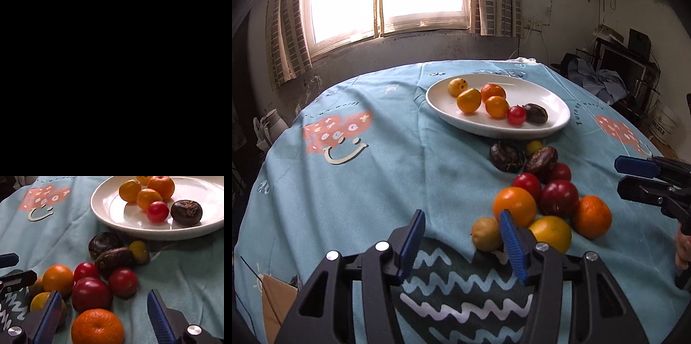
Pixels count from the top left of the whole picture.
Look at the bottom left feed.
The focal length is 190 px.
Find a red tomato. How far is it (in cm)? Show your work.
Position in the image: (157, 211)
Endpoints: (147, 207), (167, 217)
Size in the image = √((167 - 147)² + (217 - 207)²) = 22 px
Actual size ≈ 3.0 cm
Depth = focal length × actual size / size in the image = 190 × 3.0 / 22 = 25.9 cm
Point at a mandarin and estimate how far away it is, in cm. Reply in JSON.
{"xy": [97, 334], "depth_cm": 13.6}
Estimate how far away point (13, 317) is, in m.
0.201
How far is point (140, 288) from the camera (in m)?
0.192
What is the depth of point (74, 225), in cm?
32.1
